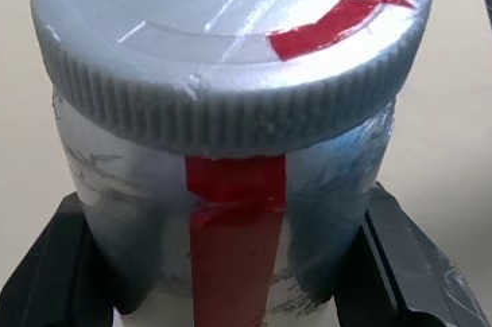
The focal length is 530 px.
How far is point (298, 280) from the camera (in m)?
0.086
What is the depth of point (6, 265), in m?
0.292
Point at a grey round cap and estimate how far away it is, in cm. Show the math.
Position in the image: (220, 20)
Endpoints: (34, 20), (426, 20)
Span in the image = 426 - 34 = 392 px
Actual span ≈ 4.6 cm
Depth = focal length * actual span / span in the image = 530 * 4.6 / 392 = 6.2 cm
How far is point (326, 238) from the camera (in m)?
0.081
